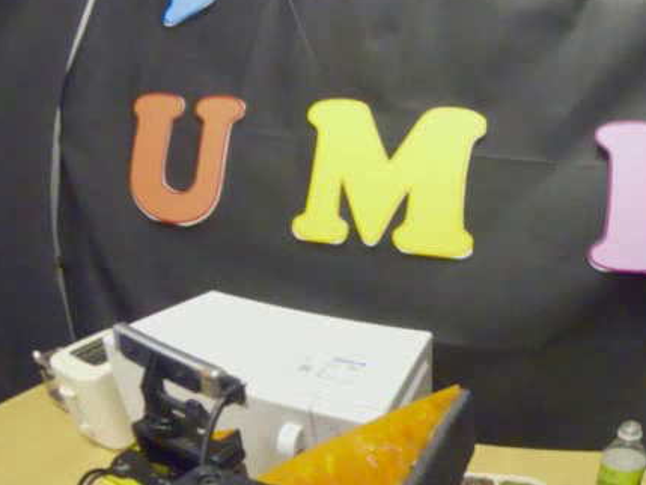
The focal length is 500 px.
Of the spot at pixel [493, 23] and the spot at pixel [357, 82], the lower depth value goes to the spot at pixel [493, 23].
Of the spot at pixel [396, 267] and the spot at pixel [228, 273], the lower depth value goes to the spot at pixel [396, 267].
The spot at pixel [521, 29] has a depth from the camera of 746 millimetres.
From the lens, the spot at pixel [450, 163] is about 834 millimetres away.
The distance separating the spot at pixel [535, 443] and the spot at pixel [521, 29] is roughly 919 millimetres.
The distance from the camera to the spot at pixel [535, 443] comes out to 818 millimetres.
